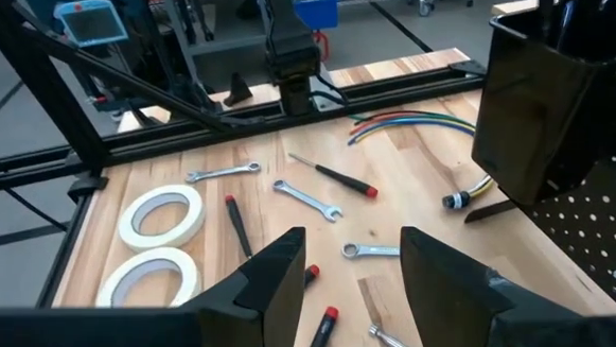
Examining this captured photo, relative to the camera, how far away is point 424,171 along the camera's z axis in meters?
0.51

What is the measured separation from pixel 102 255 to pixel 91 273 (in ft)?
0.09

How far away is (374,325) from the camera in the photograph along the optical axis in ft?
1.15

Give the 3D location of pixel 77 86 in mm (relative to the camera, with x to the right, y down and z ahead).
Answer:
(-1814, -686, 2761)

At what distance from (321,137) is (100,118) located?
235.7cm

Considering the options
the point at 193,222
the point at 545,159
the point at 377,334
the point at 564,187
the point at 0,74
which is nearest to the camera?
the point at 545,159

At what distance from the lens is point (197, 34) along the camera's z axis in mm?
2563

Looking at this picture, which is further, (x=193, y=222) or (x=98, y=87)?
(x=98, y=87)

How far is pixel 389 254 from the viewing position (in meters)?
0.41

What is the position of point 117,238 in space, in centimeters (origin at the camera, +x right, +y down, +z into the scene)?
(-26.8, 9.1, 48.8)

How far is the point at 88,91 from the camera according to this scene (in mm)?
2352

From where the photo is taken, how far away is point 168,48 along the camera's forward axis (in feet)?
8.23

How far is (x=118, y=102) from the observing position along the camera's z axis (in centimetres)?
235.4

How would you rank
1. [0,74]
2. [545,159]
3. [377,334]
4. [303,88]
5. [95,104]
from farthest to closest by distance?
[0,74] > [95,104] > [303,88] > [377,334] > [545,159]

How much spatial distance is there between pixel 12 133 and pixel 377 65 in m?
2.92

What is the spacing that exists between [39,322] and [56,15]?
2.61 meters

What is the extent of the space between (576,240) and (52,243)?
205.1cm

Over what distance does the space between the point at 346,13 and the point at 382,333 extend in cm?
370.1

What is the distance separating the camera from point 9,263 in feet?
5.34

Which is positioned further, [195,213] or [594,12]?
[195,213]

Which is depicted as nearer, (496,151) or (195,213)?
(496,151)

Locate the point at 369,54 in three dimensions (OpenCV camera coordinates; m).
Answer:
(0.510, -0.976, 2.807)

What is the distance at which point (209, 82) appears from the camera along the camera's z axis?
2.64m
